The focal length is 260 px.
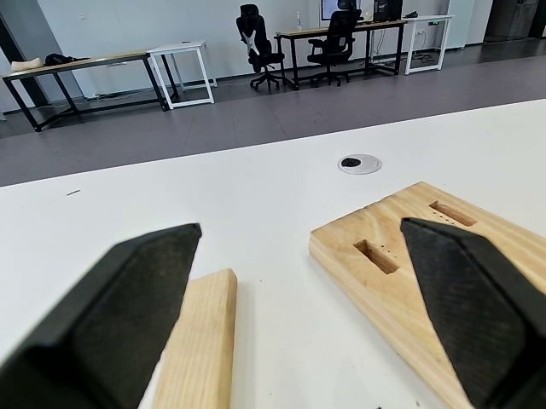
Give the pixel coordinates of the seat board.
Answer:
[418, 308]

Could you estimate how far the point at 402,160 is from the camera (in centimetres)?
37.4

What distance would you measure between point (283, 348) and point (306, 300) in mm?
40

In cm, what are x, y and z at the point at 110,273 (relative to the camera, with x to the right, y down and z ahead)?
(-3.9, 1.3, 5.7)

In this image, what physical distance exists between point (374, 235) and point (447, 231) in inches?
5.58

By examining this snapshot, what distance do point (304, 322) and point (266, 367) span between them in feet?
0.13

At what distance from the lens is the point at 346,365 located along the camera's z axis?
0.17 metres

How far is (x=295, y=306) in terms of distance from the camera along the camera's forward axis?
199 millimetres

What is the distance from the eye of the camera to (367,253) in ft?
0.70

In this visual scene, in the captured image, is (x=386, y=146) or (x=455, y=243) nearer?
(x=455, y=243)

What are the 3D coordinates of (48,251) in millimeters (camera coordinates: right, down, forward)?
(-260, 38, 281)

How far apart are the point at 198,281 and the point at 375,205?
0.559ft

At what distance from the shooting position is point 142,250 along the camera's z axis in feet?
0.21

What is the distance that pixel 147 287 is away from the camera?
66mm

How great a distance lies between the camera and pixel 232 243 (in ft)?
0.87

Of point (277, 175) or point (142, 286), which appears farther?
point (277, 175)

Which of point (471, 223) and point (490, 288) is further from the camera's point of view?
point (471, 223)

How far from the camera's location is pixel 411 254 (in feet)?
0.30
